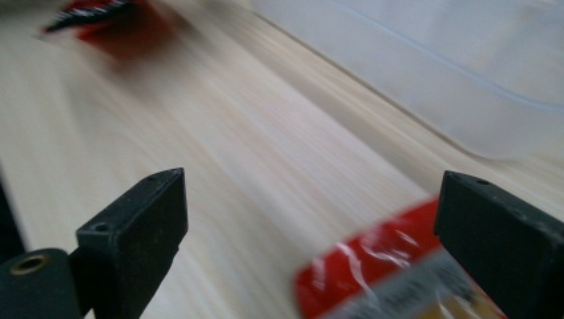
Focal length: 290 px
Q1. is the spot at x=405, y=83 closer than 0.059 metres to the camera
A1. no

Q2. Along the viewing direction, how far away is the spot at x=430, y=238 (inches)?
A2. I'd say 4.6 inches.

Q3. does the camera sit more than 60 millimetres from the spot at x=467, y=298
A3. yes

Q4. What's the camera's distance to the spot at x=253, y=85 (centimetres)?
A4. The camera is 19.4 centimetres from the spot at x=253, y=85.

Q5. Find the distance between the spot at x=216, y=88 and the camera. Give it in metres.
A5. I'd say 0.198 metres.

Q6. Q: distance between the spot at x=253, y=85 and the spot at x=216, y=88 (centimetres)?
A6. Looks like 2.6 centimetres.

